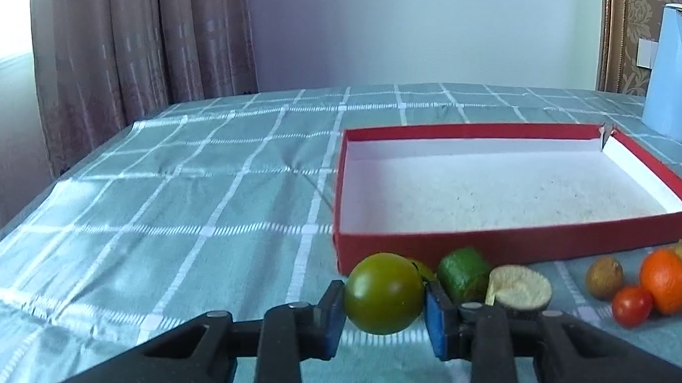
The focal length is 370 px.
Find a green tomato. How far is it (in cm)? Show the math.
Location: (383, 299)
Edge pixels: (369, 334), (400, 255)
Span in the image = √((400 - 369)² + (334 - 255)²) = 85 px
Real span ≈ 3.4 cm
Depth = focal length × real span / span in the image = 370 × 3.4 / 85 = 14.8 cm
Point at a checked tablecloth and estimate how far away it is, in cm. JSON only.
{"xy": [172, 192], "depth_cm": 34.1}
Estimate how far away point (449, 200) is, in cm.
31.7
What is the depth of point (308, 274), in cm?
24.1
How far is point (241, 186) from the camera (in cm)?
34.9
